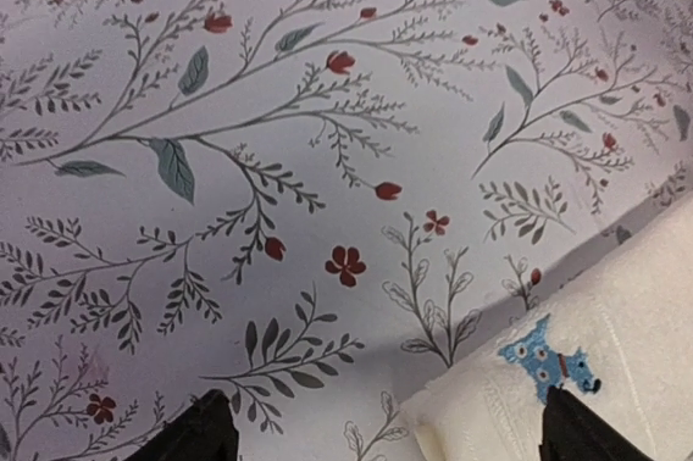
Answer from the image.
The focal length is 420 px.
Are the gripper fingertips closer than 20 centimeters to the blue dog motif at <543, 364>?
(A) Yes
(B) No
A
I need the distance from the fingertips to the cream towel at <665, 323>.
(A) 8.8 centimeters
(B) 33.2 centimeters
(C) 4.5 centimeters
(D) 17.1 centimeters
D
